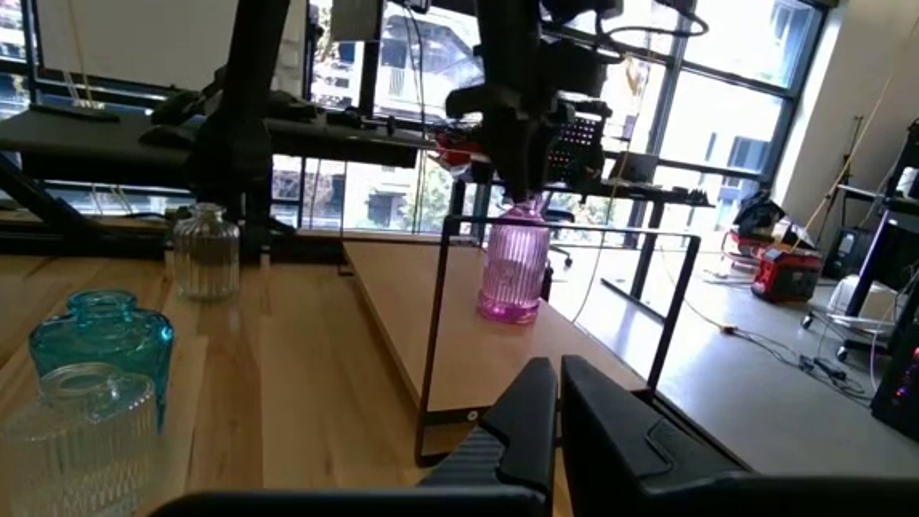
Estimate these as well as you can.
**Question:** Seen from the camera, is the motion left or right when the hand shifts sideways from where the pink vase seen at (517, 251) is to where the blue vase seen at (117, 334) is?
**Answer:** left

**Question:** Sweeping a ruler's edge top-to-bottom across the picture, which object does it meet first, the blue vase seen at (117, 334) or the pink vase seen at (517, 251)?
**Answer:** the pink vase

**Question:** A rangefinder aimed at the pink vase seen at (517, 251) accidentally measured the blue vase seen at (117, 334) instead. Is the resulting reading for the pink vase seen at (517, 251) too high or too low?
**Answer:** too low

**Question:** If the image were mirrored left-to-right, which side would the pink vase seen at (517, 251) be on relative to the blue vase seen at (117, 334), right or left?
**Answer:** left

